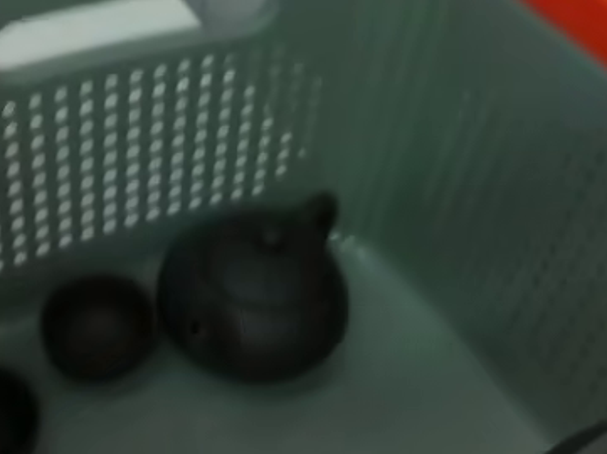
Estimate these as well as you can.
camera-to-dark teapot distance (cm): 40.0
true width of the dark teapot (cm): 7.7
